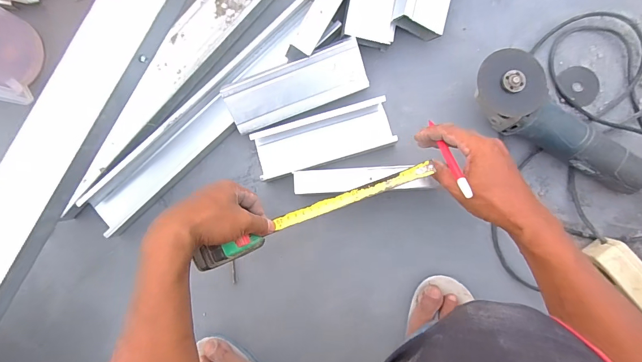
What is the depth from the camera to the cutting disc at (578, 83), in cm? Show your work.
Edges: (559, 72), (591, 103)
True span across the view ≈ 6.9 cm
Apparent span = √((591 - 559)² + (103 - 72)²) = 45 px
Focal length ≈ 340 px
Distance = focal length × true span / apparent span = 340 × 6.9 / 45 = 52.1 cm
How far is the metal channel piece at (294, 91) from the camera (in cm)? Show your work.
Edges: (229, 114), (362, 60)
True span across the view ≈ 22.3 cm
Apparent span = √((362 - 229)² + (114 - 60)²) = 144 px
Distance = focal length × true span / apparent span = 340 × 22.3 / 144 = 52.7 cm
